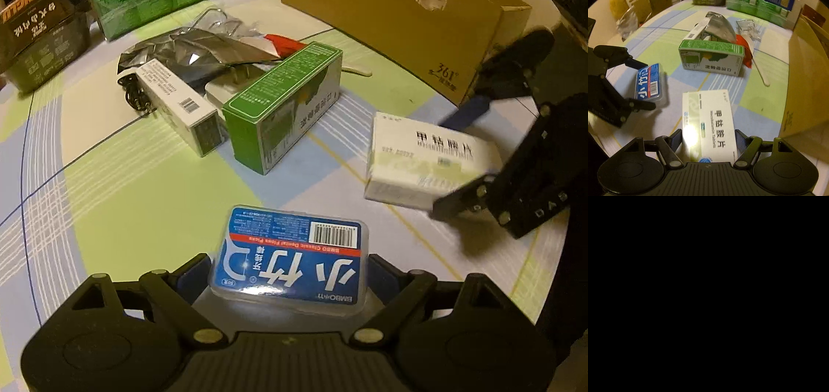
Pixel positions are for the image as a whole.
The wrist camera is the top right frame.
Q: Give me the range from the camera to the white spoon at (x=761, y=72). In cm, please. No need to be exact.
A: 22 cm.
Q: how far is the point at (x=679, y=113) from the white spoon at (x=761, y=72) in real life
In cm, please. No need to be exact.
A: 19 cm.
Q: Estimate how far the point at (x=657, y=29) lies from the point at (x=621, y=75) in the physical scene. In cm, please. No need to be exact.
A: 22 cm.
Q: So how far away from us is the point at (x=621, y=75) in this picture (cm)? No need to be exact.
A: 23 cm.
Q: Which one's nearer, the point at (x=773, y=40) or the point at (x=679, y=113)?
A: The point at (x=679, y=113).
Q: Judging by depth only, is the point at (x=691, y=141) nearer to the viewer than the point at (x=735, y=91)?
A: Yes.
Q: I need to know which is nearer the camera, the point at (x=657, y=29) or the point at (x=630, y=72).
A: The point at (x=630, y=72).
